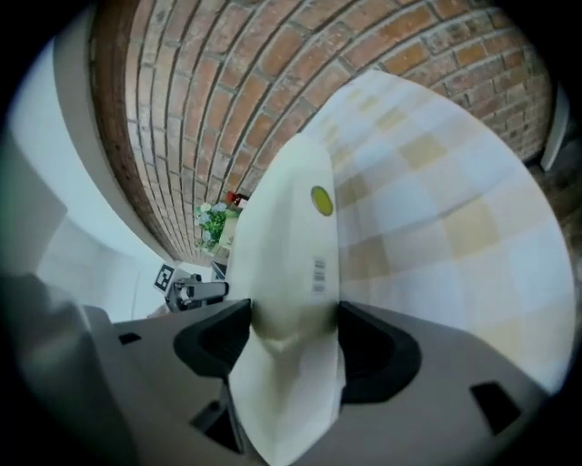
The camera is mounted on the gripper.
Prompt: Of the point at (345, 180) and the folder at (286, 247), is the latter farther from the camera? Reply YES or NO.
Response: NO

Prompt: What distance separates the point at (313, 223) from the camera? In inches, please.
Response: 3.9 in

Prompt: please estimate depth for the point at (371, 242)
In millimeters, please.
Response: 105 mm

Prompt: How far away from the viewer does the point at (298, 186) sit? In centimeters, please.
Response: 10.5 cm

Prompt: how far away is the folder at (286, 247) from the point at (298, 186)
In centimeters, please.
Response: 5.0 cm

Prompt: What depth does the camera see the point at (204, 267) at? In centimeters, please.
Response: 233.0 cm

